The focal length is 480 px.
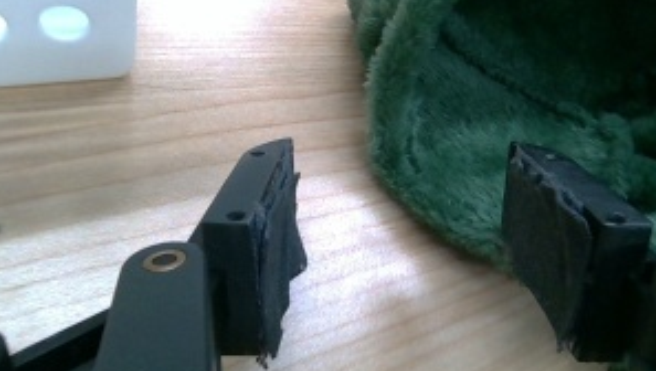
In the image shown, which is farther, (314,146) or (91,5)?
(314,146)

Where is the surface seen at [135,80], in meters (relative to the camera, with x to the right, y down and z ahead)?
(-0.050, -0.027, 0.127)

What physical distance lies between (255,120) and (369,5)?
44 millimetres

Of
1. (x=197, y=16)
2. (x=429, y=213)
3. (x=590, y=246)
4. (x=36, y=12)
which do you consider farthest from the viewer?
(x=197, y=16)

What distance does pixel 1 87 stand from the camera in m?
0.114

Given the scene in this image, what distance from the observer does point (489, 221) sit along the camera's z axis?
0.393 ft

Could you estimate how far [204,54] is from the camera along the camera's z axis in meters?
0.137

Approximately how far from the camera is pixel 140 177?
114 millimetres

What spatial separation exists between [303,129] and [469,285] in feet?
0.202

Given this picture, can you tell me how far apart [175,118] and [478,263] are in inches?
3.43

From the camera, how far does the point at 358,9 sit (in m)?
0.145

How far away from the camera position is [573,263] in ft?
0.232

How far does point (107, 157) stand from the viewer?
0.114 m

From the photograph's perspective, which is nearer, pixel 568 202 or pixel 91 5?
pixel 568 202

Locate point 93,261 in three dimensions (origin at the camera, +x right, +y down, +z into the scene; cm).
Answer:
(-4.8, 1.6, 10.2)

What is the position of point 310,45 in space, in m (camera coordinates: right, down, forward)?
(-0.005, -0.045, 0.152)

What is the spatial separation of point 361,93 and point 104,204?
3.08 inches

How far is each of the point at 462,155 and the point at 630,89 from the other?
0.213 ft

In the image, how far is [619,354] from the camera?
0.226ft

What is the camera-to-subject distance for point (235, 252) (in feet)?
0.225

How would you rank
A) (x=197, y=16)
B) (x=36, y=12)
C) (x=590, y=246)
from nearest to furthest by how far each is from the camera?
(x=590, y=246), (x=36, y=12), (x=197, y=16)

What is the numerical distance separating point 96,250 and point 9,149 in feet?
0.102

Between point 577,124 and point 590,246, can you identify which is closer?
point 590,246
